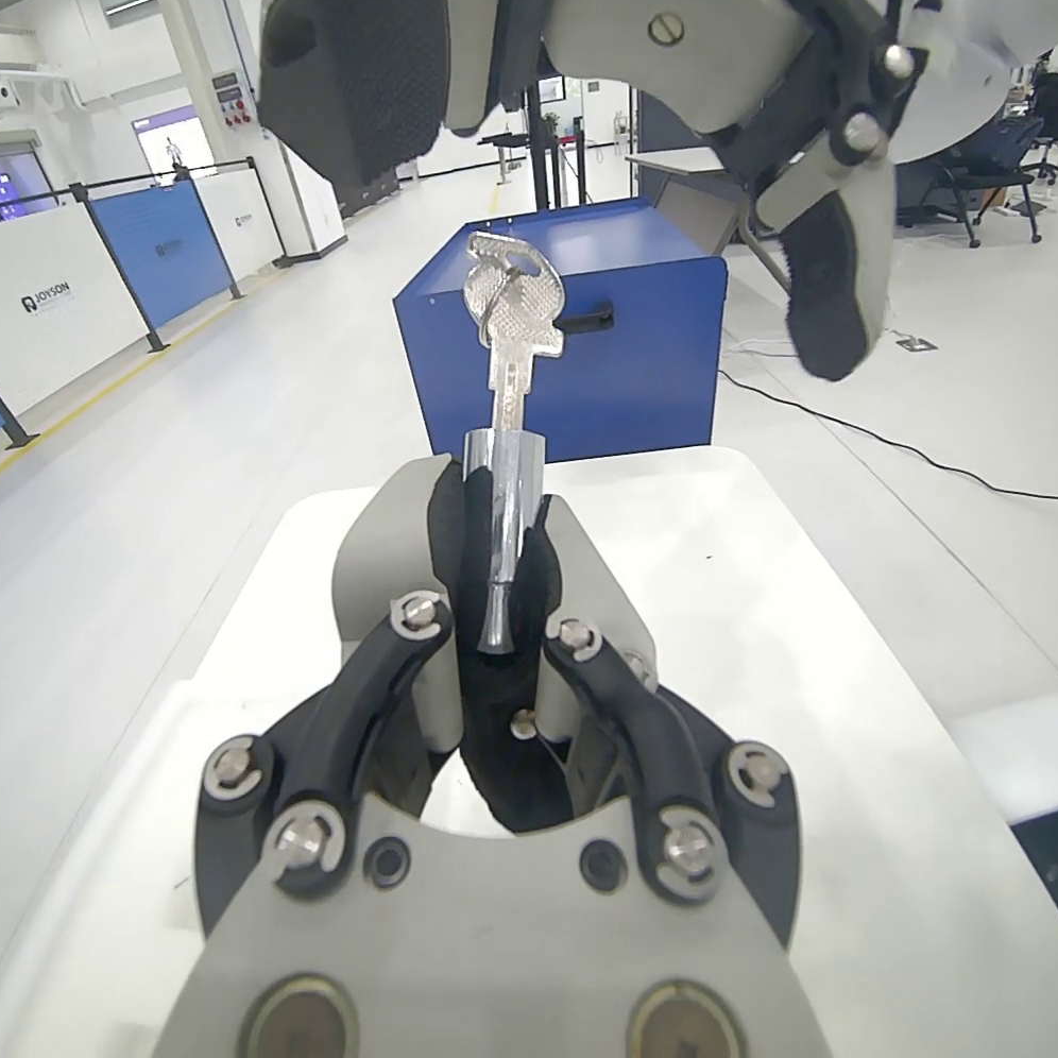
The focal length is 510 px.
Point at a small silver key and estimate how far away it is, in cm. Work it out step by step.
Pixel: (515, 296)
Edge pixels: (479, 330), (560, 330)
Size in the image = 560 − 479 = 81 px
Physical size ≈ 2.2 cm
Distance from the camera = focal length × physical size ÷ size in the image = 510 × 2.2 ÷ 81 = 13.9 cm
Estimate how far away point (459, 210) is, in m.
6.029
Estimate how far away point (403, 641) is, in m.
0.085
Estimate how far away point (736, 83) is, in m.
0.118
